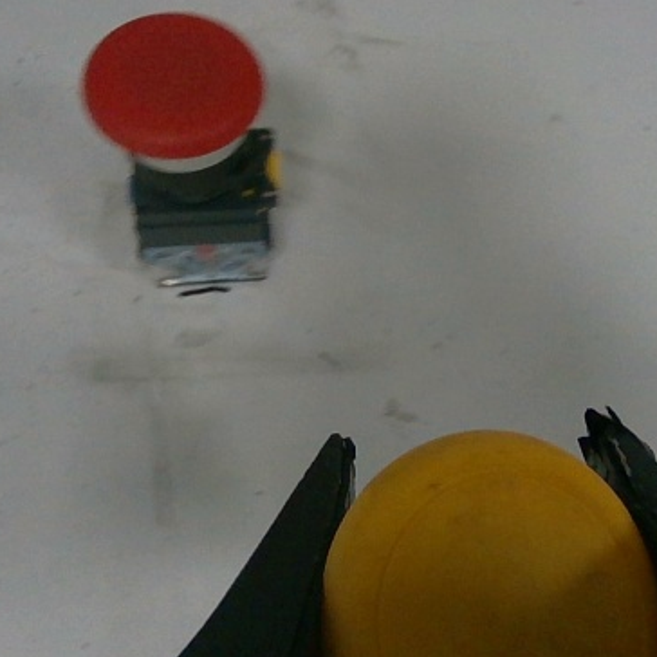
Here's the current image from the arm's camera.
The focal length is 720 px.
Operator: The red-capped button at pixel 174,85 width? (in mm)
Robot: 37
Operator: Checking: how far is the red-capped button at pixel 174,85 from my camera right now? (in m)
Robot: 0.155
